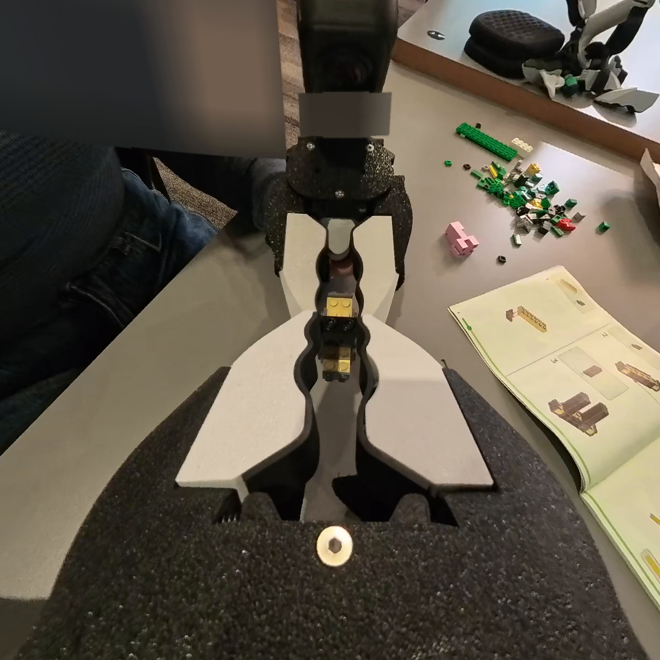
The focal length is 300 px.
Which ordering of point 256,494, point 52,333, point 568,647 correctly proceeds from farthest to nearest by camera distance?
point 52,333, point 256,494, point 568,647

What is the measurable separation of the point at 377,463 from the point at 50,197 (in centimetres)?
29.8

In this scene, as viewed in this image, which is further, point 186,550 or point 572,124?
point 572,124

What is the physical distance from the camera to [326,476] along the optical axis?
21.7cm

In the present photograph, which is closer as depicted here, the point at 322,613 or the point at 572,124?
the point at 322,613

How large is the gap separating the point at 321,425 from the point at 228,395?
16.3 cm

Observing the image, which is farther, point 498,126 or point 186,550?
point 498,126

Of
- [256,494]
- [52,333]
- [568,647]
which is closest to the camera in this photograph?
[568,647]

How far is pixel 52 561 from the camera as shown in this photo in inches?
7.00

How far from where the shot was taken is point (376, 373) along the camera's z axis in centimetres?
9.2

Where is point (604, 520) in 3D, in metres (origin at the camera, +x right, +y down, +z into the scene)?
(0.213, 0.148, 0.222)

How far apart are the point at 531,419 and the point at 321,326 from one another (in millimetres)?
234

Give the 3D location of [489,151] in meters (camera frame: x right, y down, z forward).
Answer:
(0.244, -0.269, 0.457)

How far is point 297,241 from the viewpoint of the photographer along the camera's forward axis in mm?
195

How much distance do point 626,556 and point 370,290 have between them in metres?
0.275

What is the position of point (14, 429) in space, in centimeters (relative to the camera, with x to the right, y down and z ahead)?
(-27.5, 8.8, 26.9)

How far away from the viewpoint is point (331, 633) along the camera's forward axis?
39mm

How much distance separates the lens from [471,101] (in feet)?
1.724

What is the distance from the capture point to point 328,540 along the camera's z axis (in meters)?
0.050

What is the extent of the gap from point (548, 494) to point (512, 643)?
3.0cm

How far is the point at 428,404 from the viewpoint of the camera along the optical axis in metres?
0.080

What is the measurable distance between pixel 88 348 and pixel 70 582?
1.051 ft

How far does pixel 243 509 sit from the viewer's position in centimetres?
5.7
